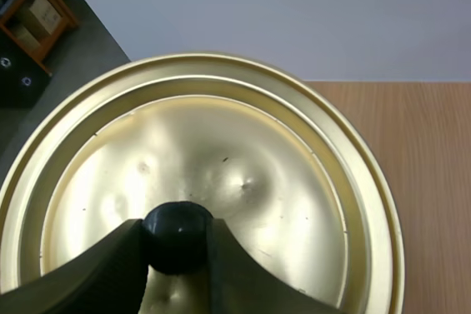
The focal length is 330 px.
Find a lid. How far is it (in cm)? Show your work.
Location: (224, 133)
Edge pixels: (14, 163), (396, 215)
Apparent span = sqrt((396 - 14)^2 + (215 - 163)^2) = 386 px
Real span ≈ 16.4 cm
Depth = focal length * real span / apparent span = 330 * 16.4 / 386 = 14.0 cm
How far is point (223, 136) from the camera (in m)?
0.154
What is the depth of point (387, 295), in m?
0.119
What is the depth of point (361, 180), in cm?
13.3
